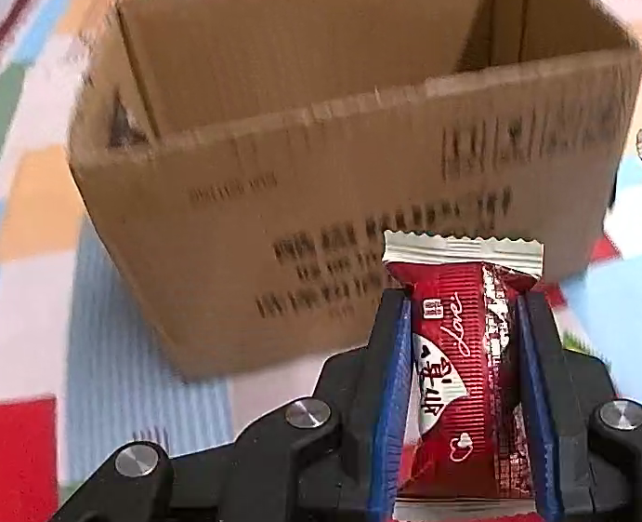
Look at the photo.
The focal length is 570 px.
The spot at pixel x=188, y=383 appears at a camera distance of 12 in.
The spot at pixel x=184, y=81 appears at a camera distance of 12 in.
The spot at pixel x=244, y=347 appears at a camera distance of 11 in.
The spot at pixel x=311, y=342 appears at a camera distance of 11 in.
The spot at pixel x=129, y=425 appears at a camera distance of 11 in.
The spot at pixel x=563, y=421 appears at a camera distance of 3 in.
